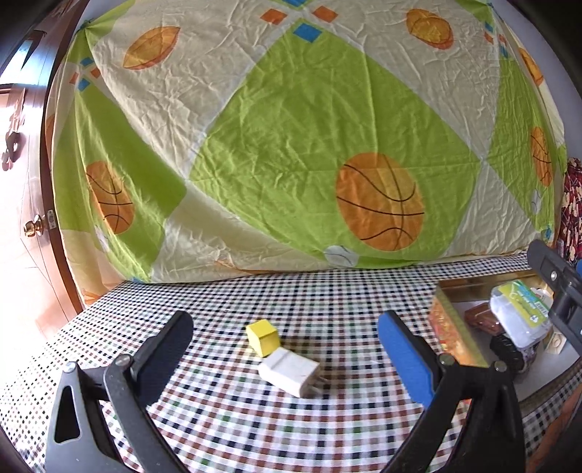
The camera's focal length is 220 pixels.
distant one of the surface at x=222, y=239, the white charger @ x=289, y=370:
The surface at x=222, y=239.
distant one of the surface at x=275, y=383, the surface at x=135, y=136:
The surface at x=135, y=136.
distant one of the surface at x=305, y=217, the surface at x=366, y=380:
The surface at x=305, y=217.
real distance the surface at x=222, y=239 to the white charger @ x=289, y=370:
26.4 centimetres.
